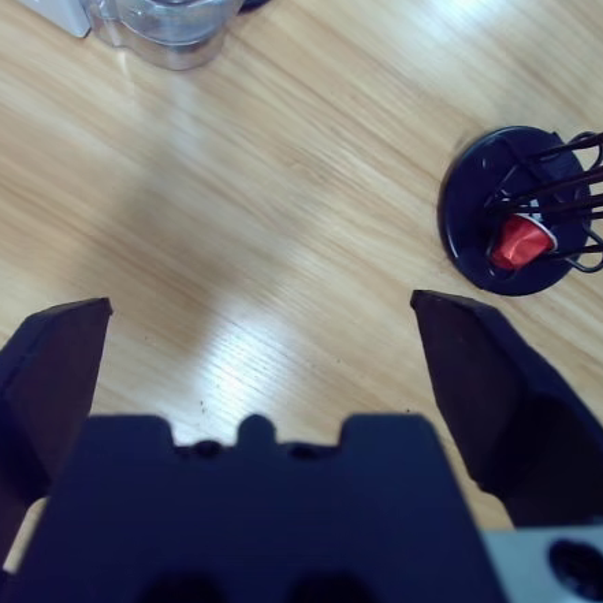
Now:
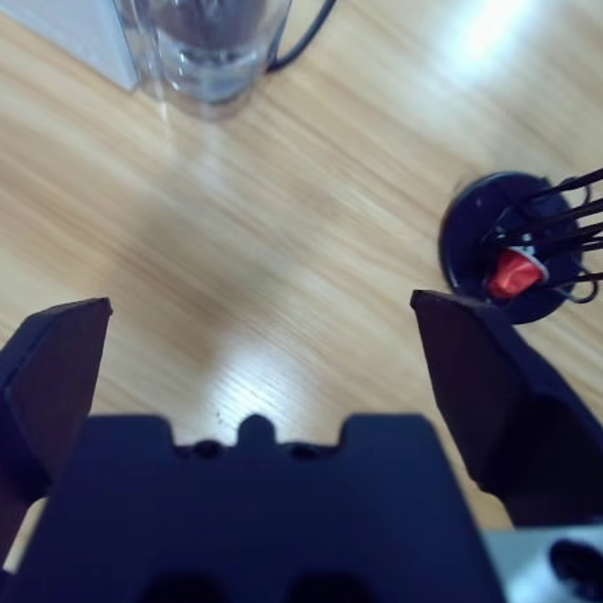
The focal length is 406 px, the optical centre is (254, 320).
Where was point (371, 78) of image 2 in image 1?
[362, 18]
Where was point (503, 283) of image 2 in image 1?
[509, 253]
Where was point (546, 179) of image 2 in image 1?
[556, 135]
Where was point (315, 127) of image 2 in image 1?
[299, 78]
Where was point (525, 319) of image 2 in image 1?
[530, 290]
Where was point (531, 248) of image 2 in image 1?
[538, 215]
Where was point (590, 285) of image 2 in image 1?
[600, 255]
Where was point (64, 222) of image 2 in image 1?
[16, 197]
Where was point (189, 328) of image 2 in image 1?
[166, 313]
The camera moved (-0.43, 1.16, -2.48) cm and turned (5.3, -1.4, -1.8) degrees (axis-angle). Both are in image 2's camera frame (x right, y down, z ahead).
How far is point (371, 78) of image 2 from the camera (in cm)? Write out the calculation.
In image 1: (362, 18)
Lens distortion: small
Without the rotation = (362, 18) rotated by (-5.3, 1.4, 1.8) degrees = (374, 74)
Shift in y = 74 - 78 = -4 px, too small to triangulate
Estimated depth ≈ 29.0 cm
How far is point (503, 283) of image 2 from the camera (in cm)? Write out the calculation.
In image 1: (509, 253)
Lens distortion: small
Without the rotation = (509, 253) rotated by (-5.3, 1.4, 1.8) degrees = (522, 299)
Shift in x = 522 - 503 = 19 px
Pixels from centre = 522 - 254 = 268 px
Depth = (focal length × move right - pixels from centre × move ahead) / shift = (406 × (-0.43) - 268 × (-2.48)) / 19 = (-174.58 - (-664.64)) / 19 = 490.06 / 19 = 25.8 cm
